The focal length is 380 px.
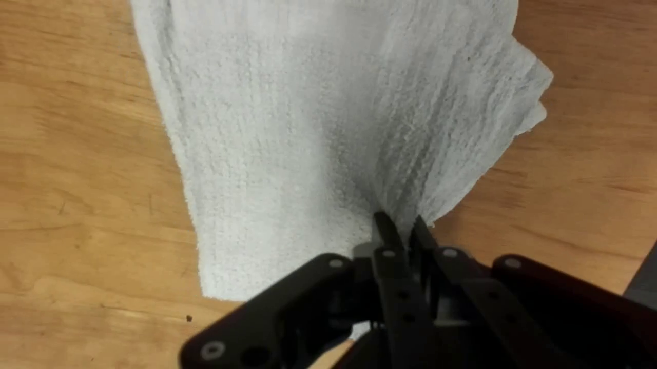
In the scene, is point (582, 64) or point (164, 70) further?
point (582, 64)

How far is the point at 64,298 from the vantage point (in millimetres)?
271

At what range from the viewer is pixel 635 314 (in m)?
0.097

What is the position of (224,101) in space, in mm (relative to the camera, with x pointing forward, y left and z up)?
(173, 49, 39)

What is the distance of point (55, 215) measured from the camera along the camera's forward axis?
241 millimetres

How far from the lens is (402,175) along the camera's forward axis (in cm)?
16.6

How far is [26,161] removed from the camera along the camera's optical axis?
22.5 centimetres

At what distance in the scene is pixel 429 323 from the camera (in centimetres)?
8.7

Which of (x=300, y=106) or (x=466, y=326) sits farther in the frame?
(x=300, y=106)

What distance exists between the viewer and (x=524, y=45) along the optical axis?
0.192 metres

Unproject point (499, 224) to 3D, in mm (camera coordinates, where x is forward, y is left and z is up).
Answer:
(239, -107, -24)

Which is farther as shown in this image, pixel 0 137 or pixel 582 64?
pixel 0 137

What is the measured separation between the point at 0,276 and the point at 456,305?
0.309 meters

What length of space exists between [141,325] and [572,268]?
0.308m

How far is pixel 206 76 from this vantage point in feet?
0.553

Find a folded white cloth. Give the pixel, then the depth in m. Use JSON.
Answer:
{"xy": [267, 128], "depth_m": 0.177}

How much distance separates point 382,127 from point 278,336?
0.334 ft

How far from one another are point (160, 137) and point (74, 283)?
135 millimetres
